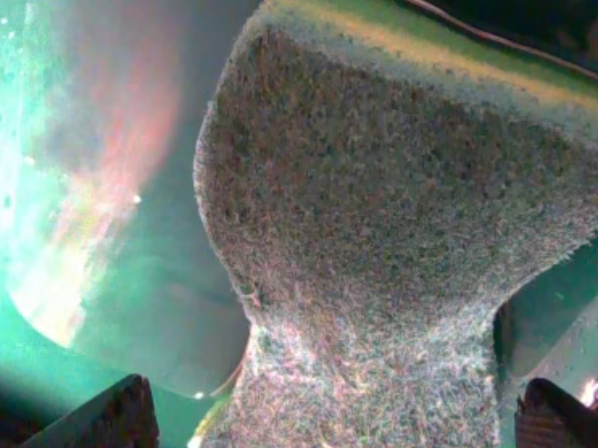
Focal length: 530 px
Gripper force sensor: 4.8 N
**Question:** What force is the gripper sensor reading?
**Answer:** The gripper force sensor reads 4.8 N.

**Question:** The point at x=413, y=252 further away than point x=4, y=12? Return a boolean.
**Answer:** False

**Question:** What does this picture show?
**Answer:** A close-up of a fuzzy grey piece of material draped over a smooth, shiny greenish surface, with dark gripper tips at the bottom corners.

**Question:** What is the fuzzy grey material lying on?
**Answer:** A smooth, shiny greenish surface

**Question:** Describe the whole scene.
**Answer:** A rough, fuzzy grey piece of material fills the middle of the view and narrows towards the bottom. Around it is a glossy green-grey surface with pinkish and white reflections, and a yellowish band runs along the top right. Dark gripper tips show in both bottom corners.

